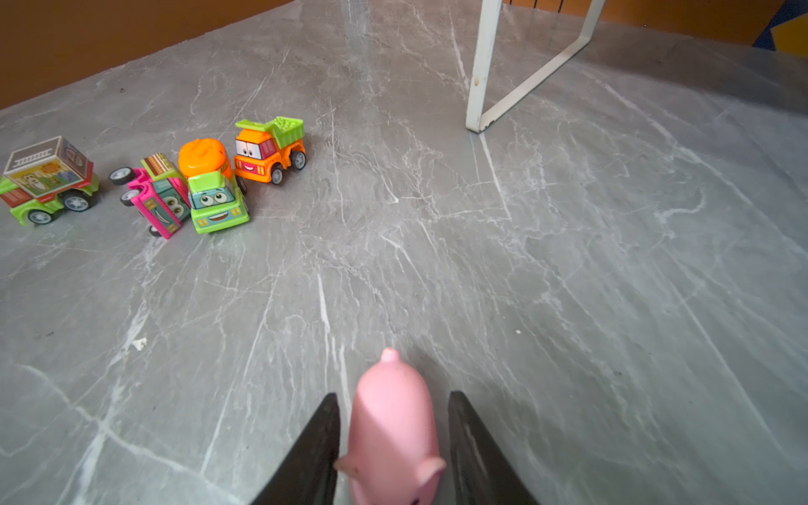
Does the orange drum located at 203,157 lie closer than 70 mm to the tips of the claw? no
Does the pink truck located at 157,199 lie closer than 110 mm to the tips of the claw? no
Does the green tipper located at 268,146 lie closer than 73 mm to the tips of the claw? no
